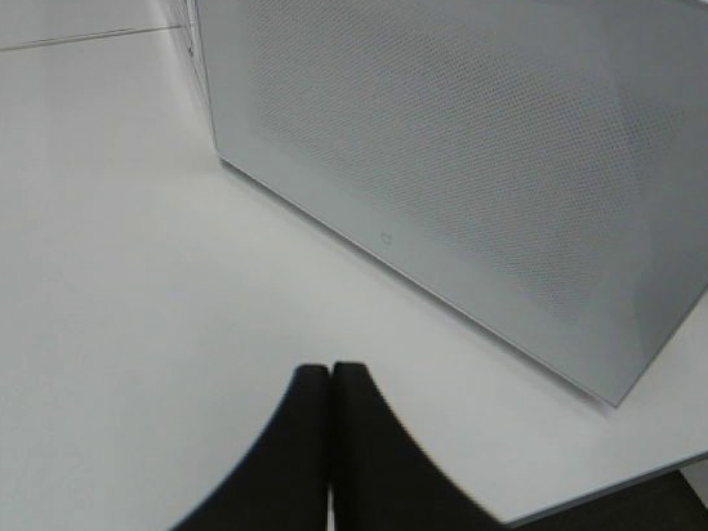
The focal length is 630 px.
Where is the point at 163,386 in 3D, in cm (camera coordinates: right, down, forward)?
(-11.8, 7.4, 39.3)

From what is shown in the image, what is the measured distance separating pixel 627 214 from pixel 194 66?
0.427 m

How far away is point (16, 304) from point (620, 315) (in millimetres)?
374

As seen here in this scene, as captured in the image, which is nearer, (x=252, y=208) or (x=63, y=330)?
(x=63, y=330)

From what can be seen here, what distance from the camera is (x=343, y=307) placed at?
1.438 ft

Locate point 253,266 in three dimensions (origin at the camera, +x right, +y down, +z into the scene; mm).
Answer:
(-73, 0, 456)

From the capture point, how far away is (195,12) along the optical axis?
43.4cm

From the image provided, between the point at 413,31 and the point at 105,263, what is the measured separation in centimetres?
27.1

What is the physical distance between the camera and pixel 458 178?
35.9 centimetres

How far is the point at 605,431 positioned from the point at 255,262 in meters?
0.252

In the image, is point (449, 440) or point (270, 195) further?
point (270, 195)

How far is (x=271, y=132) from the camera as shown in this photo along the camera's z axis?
45.2 cm

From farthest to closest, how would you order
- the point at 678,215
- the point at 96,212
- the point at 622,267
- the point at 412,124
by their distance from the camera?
the point at 96,212
the point at 412,124
the point at 622,267
the point at 678,215

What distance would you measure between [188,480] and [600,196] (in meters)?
0.263

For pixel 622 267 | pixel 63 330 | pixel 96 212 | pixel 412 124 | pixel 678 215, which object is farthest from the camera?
pixel 96 212

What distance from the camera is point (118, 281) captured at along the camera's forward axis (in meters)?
0.441

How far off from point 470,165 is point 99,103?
37.5cm

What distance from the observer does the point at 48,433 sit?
1.212ft

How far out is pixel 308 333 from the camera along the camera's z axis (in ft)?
1.389

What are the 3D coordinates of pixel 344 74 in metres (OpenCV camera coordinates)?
(-0.005, -0.113, 0.372)

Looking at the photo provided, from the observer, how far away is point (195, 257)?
45.8 cm

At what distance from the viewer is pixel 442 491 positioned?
3.06 inches

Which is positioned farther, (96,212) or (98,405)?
(96,212)
